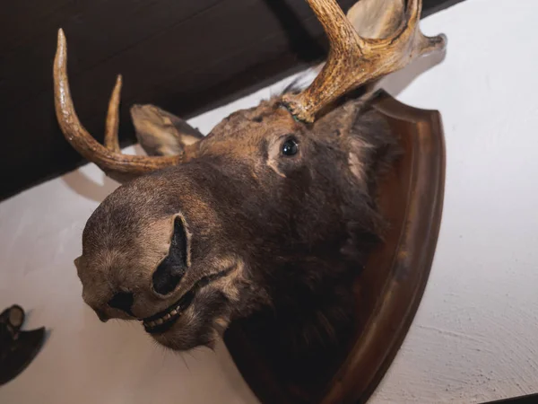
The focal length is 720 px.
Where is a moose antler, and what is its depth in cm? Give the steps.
Pixel: (83, 136)
Edge pixels: (53, 72), (137, 176)
Apparent size = sqrt((137 - 53)^2 + (176 - 72)^2) = 134 px
True size: about 25.0 cm
Distance = focal length * true size / apparent size = 720 * 25.0 / 134 = 134.3 cm
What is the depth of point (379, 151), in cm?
131.9
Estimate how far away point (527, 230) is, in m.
1.195
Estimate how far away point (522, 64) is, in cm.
127.5
